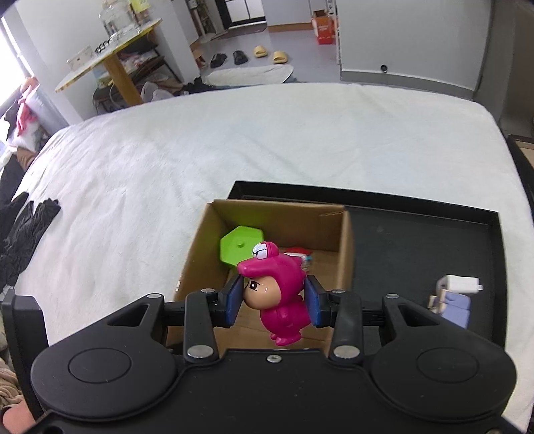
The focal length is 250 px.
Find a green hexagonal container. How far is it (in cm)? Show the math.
Pixel: (238, 245)
Opposite edges: (219, 258), (261, 230)
Size in the image = sqrt((261 - 219)^2 + (258 - 230)^2) = 50 px
Physical size ≈ 5.8 cm
Depth = focal length * physical size / size in the image = 250 * 5.8 / 50 = 29.0 cm
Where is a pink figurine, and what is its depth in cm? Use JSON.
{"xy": [279, 293], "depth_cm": 12.3}
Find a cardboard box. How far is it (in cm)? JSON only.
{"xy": [200, 254], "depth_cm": 25.0}
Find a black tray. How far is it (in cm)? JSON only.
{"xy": [417, 240], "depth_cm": 29.3}
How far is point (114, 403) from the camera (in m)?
0.033
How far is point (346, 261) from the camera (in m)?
0.220
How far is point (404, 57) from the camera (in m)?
1.068
